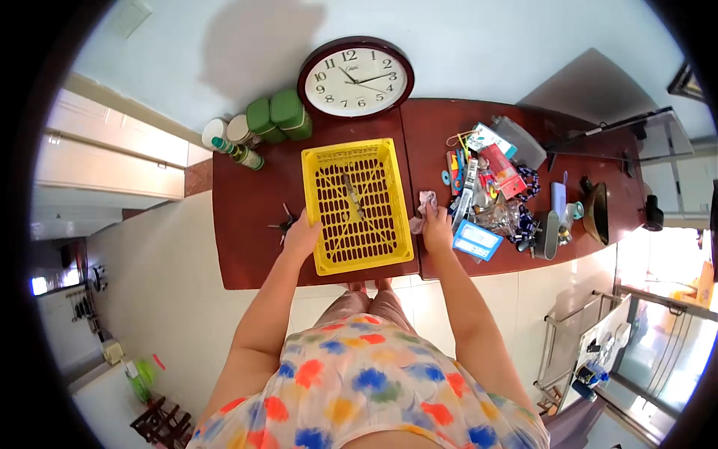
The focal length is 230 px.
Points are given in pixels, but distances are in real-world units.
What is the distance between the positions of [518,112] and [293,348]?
0.953 m

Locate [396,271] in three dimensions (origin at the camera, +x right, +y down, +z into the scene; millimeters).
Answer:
(48, 115, 664)

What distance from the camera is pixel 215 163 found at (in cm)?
61.3

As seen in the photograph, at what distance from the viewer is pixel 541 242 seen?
2.079ft

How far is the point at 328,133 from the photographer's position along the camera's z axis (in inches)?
24.79

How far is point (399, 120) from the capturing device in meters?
0.629

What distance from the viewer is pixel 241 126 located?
0.506m

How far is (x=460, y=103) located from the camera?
0.630 metres

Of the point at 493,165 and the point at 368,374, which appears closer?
the point at 368,374

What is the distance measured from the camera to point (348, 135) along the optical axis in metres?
0.638

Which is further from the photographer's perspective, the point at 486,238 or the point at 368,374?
the point at 486,238

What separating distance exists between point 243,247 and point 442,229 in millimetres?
596

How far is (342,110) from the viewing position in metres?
0.580

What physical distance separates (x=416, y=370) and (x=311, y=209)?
1.312 ft

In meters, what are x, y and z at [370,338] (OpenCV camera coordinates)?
(-0.016, 0.174, 0.347)

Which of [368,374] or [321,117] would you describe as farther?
[321,117]

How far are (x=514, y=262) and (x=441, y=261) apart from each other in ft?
1.140

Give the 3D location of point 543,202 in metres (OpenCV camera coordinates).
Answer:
(0.593, -0.109, 0.675)

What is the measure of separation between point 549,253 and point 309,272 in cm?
76.9

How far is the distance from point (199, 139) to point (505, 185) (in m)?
0.907

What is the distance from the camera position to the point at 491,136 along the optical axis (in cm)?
57.7
